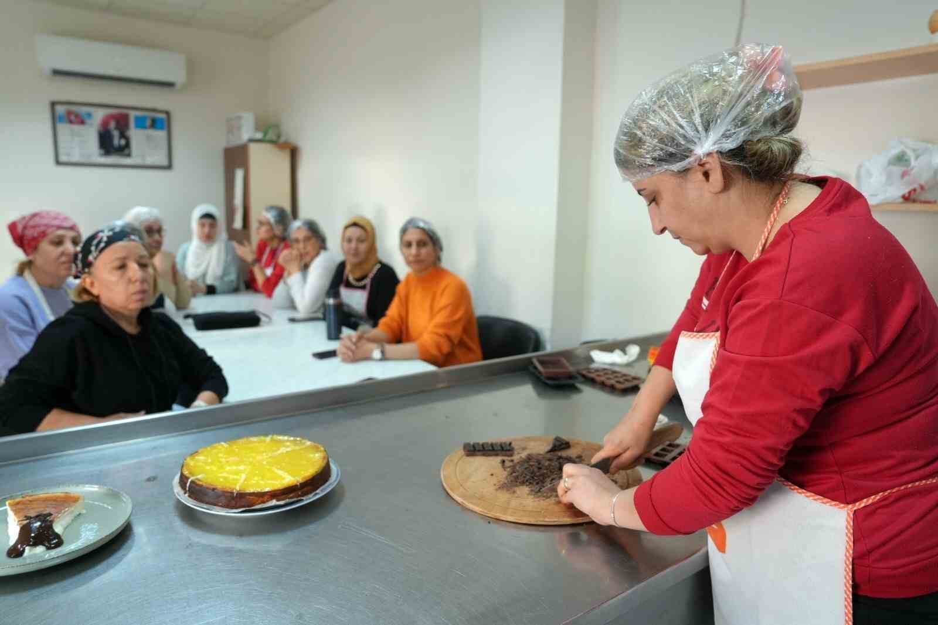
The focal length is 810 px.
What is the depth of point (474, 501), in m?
1.336
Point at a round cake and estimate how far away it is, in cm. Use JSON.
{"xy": [254, 470], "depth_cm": 135.5}
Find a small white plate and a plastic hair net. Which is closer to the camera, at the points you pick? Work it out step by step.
Small white plate: at (267, 509), depth ≈ 128.4 cm
Plastic hair net: at (708, 111), depth ≈ 111.1 cm
Depths: 111.1 < 128.4
Closer to the camera: plastic hair net
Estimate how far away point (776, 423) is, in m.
0.999
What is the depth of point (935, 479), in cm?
109.8
